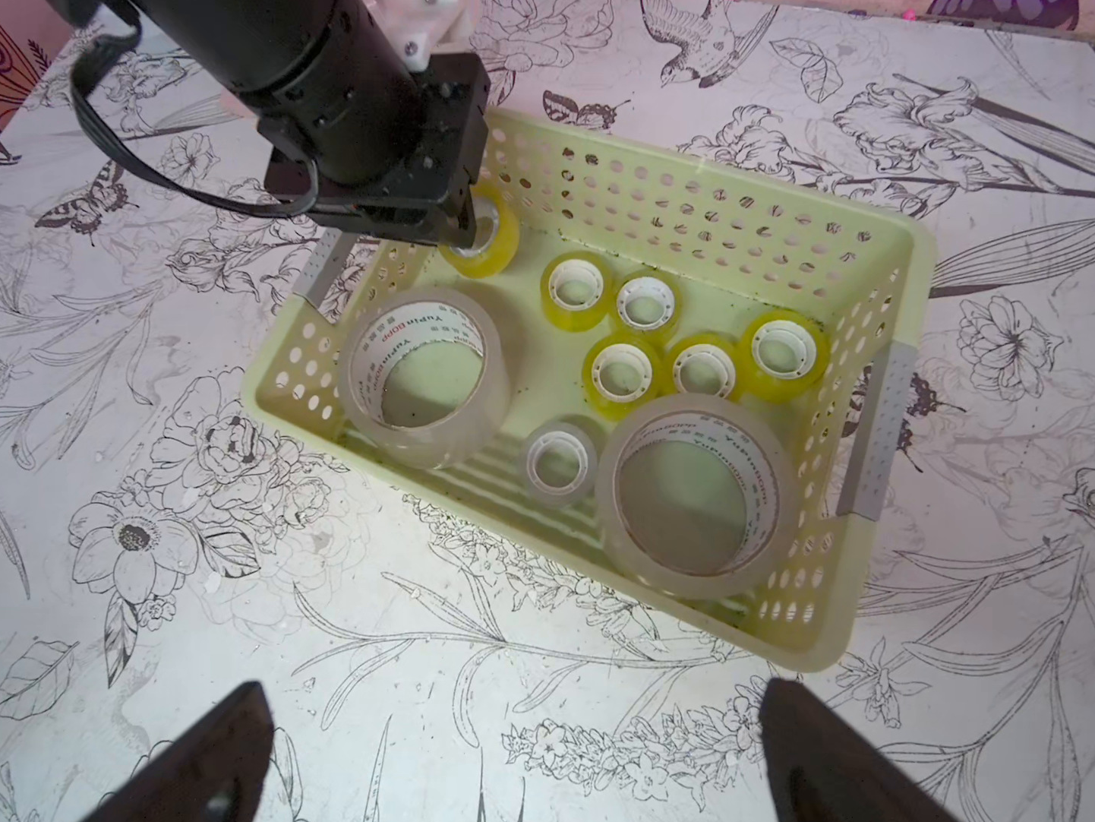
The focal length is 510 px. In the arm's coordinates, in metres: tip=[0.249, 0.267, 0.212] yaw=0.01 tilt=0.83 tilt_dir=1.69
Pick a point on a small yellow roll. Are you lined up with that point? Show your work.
Small yellow roll: at (497, 248)
Spot straight below the gripper: (565, 660)
Error right in the picture ≈ -0.034 m
Error up in the picture ≈ 0.217 m
Picture right, in the arm's axes = (cos(yaw), sin(yaw)) = (cos(0.01), sin(0.01)) = (1.000, 0.010)
Picture up, in the arm's axes = (-sin(yaw), cos(yaw)) = (-0.010, 1.000)
Move = error right · picture right + error up · picture up = -0.034 · (1.000, 0.010) + 0.217 · (-0.010, 1.000) = (-0.036, 0.217) m
Goal = tip + move = (0.249, 0.267) + (-0.036, 0.217) = (0.213, 0.484) m
Length of the move = √((-0.036)² + 0.217²) = 0.220 m
Lined up (within 0.02 m)? 0.220 ≥ 0.02, so no
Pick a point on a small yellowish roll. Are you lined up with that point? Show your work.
Small yellowish roll: at (781, 346)
Spot straight below the gripper: (565, 660)
Error right in the picture ≈ 0.139 m
Error up in the picture ≈ 0.169 m
Picture right, in the arm's axes = (cos(yaw), sin(yaw)) = (cos(0.01), sin(0.01)) = (1.000, 0.010)
Picture up, in the arm's axes = (-sin(yaw), cos(yaw)) = (-0.010, 1.000)
Move = error right · picture right + error up · picture up = 0.139 · (1.000, 0.010) + 0.169 · (-0.010, 1.000) = (0.137, 0.170) m
Goal = tip + move = (0.249, 0.267) + (0.137, 0.170) = (0.386, 0.437) m
Length of the move = √(0.137² + 0.170²) = 0.218 m
Lined up (within 0.02 m)? 0.218 ≥ 0.02, so no
